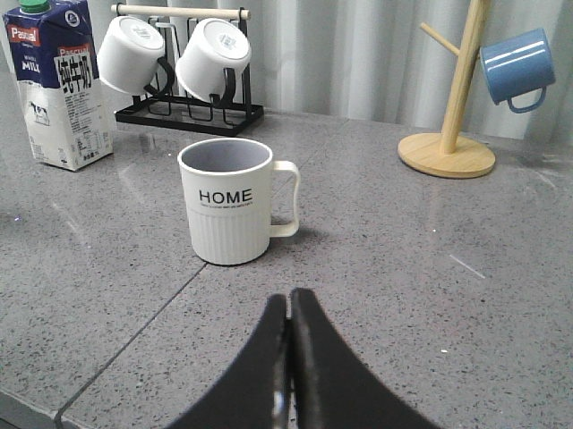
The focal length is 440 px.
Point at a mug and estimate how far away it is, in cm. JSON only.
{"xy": [213, 212], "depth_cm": 37.3}
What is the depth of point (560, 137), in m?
0.738
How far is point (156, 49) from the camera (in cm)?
66.7
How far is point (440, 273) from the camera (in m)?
0.399
